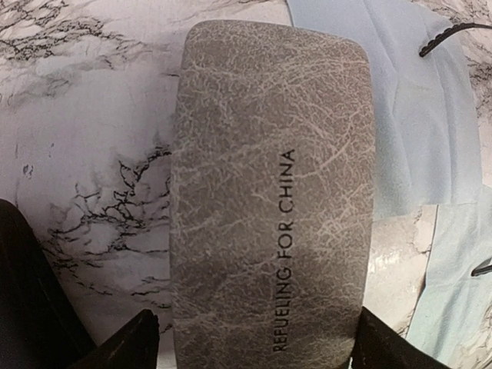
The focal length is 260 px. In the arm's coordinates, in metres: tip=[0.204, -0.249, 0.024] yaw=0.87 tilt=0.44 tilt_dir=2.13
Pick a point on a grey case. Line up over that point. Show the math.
Grey case: pixel (274, 149)
Where the gripper would land: (253, 324)
Error right in the picture ≈ 0.005 m
Error up in the picture ≈ 0.066 m
Picture right, in the arm's axes = (cos(yaw), sin(yaw)) = (cos(0.87), sin(0.87)) = (0.645, 0.764)
Picture up, in the arm's axes = (-sin(yaw), cos(yaw)) = (-0.764, 0.645)
Move = error right × picture right + error up × picture up = 0.005 × (0.645, 0.764) + 0.066 × (-0.764, 0.645) = (-0.047, 0.046) m
Target = tip + move = (0.204, -0.249) + (-0.047, 0.046) = (0.157, -0.203) m
Distance to move = √((-0.047)² + 0.046²) = 0.066 m
Lined up to begin with (within 0.02 m)? 0.066 ≥ 0.02, so no
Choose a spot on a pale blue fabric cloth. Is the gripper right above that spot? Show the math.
Pale blue fabric cloth: pixel (427, 144)
Where the gripper would land: (253, 324)
Error right in the picture ≈ 0.102 m
Error up in the picture ≈ 0.077 m
Picture right, in the arm's axes = (cos(yaw), sin(yaw)) = (cos(0.87), sin(0.87)) = (0.645, 0.764)
Picture up, in the arm's axes = (-sin(yaw), cos(yaw)) = (-0.764, 0.645)
Move = error right × picture right + error up × picture up = 0.102 × (0.645, 0.764) + 0.077 × (-0.764, 0.645) = (0.007, 0.128) m
Target = tip + move = (0.204, -0.249) + (0.007, 0.128) = (0.211, -0.121) m
Distance to move = √(0.007² + 0.128²) = 0.128 m
Lined up (within 0.02 m)? 0.128 ≥ 0.02, so no
